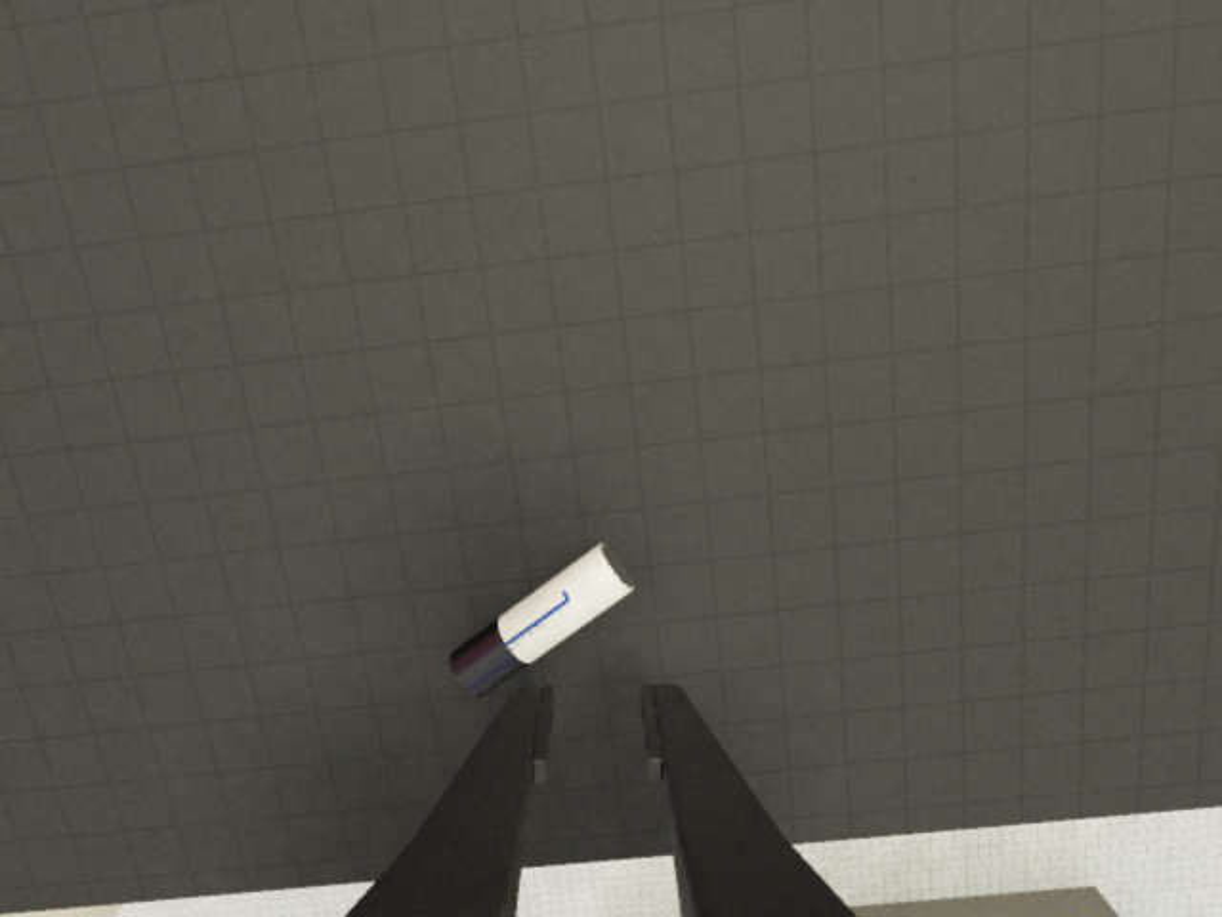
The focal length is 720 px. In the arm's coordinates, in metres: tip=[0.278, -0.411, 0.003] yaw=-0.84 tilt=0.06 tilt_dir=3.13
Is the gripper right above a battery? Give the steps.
Battery: pixel (541, 621)
Where the gripper would land: (603, 601)
Gap right in the picture ≈ -0.015 m
Gap up in the picture ≈ 0.000 m
Picture right, in the arm's axes = (cos(yaw), sin(yaw)) = (cos(-0.84), sin(-0.84)) = (0.667, -0.745)
Picture up, in the arm's axes = (-sin(yaw), cos(yaw)) = (0.745, 0.667)
Move = gap right × picture right + gap up × picture up = -0.015 × (0.667, -0.745) + 0.000 × (0.745, 0.667) = (-0.010, 0.011) m
Goal = tip + move = (0.278, -0.411) + (-0.010, 0.011) = (0.268, -0.400) m
Distance to move = √((-0.010)² + 0.011²) = 0.015 m
Lined up (within 0.02 m)? 0.015 < 0.02, so yes
